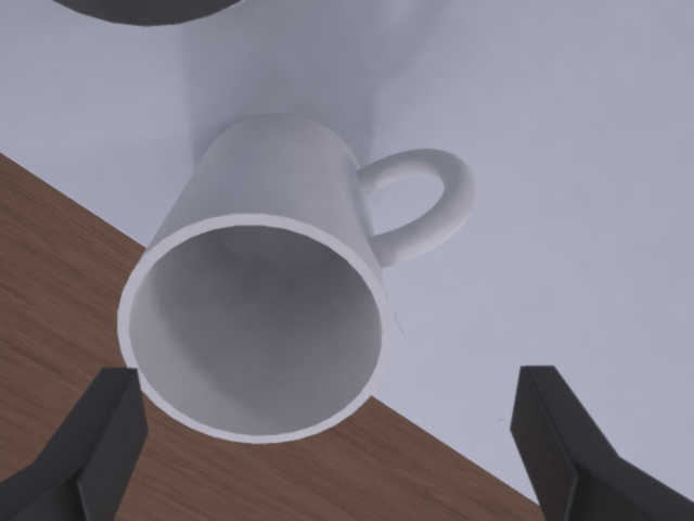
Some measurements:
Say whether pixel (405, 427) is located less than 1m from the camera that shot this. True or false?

False

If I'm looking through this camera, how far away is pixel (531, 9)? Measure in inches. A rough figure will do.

9in

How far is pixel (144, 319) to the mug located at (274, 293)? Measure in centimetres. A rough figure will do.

8cm

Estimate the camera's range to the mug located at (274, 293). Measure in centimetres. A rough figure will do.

25cm

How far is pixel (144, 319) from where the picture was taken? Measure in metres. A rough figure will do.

0.17m

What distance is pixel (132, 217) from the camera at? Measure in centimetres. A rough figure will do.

26cm

